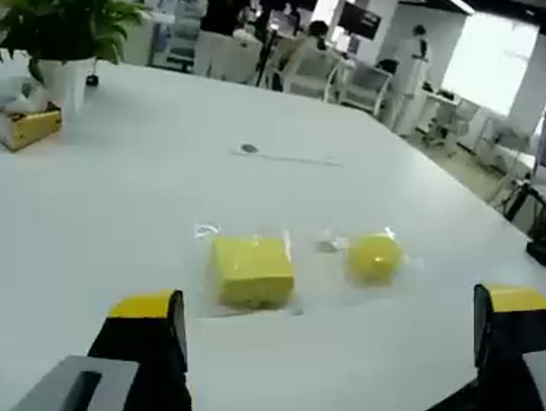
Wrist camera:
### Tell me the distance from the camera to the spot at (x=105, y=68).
I'd say 0.907 metres.

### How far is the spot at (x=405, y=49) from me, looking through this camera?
Somewhere near 3.082 metres.

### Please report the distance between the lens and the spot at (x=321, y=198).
It's 0.600 metres away.

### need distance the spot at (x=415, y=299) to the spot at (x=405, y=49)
That's roughly 3.568 metres.

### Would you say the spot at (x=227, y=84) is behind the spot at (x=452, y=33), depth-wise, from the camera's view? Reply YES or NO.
NO.

